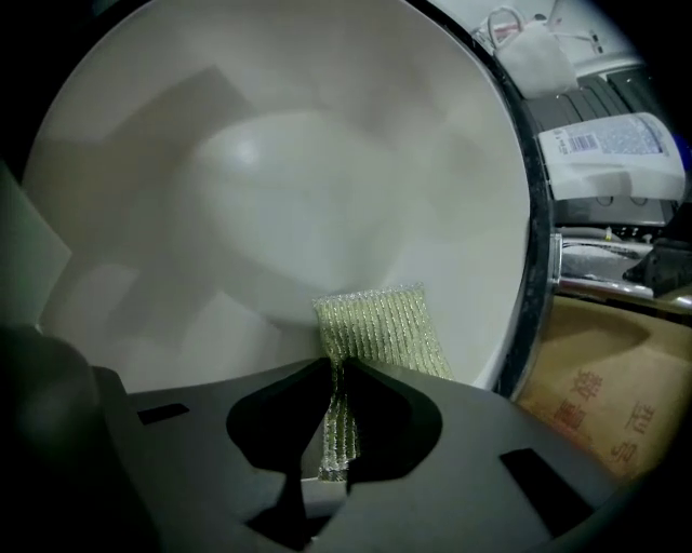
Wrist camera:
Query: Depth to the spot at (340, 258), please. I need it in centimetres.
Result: ~10.8 cm
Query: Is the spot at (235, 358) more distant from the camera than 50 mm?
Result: Yep
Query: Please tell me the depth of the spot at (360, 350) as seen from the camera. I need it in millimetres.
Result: ~111 mm
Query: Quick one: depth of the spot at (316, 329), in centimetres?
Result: ~11.3 cm
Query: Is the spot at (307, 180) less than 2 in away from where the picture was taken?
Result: Nope
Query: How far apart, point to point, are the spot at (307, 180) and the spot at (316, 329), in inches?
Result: ~4.1 in
